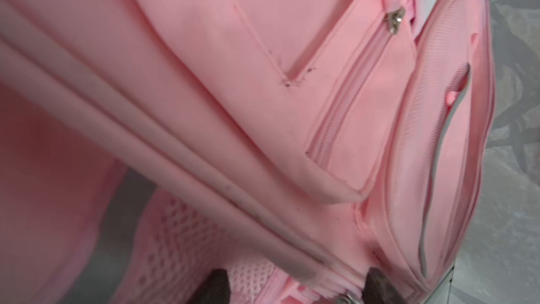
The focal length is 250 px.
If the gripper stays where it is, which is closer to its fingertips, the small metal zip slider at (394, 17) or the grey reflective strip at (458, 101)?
small metal zip slider
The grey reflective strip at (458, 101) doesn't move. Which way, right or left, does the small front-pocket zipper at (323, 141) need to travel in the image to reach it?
right
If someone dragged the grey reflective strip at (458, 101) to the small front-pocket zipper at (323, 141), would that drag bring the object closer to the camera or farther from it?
closer
